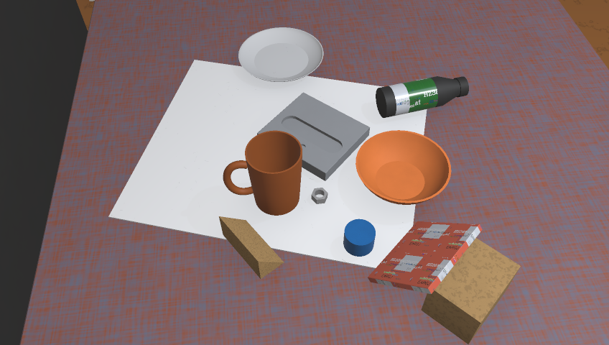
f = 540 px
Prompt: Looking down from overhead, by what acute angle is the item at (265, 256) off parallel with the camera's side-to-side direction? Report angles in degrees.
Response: Roughly 51 deg.

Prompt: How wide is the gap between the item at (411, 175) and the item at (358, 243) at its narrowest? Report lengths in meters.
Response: Roughly 0.037 meters.

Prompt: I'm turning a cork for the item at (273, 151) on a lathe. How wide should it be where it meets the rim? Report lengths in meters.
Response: Roughly 0.066 meters.

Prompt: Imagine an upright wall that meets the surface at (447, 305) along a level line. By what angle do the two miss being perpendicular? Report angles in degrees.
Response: Roughly 90 deg.

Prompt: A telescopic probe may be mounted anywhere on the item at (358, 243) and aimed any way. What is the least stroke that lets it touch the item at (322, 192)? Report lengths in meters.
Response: Roughly 0.056 meters.

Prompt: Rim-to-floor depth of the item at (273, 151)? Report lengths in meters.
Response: Roughly 0.090 meters.

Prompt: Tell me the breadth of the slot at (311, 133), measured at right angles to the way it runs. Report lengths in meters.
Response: Roughly 0.028 meters.

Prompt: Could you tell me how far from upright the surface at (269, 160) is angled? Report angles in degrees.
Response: Roughly 3 deg.

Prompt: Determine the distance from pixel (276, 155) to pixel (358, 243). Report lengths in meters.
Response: Roughly 0.159 meters.

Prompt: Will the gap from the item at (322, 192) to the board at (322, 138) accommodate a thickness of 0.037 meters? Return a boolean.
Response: False

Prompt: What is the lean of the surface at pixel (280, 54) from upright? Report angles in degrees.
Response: Roughly 90 deg.

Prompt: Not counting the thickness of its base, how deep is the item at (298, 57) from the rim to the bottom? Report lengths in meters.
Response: Roughly 0.014 meters.

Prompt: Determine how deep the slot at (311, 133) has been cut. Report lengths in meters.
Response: Roughly 0.005 meters.

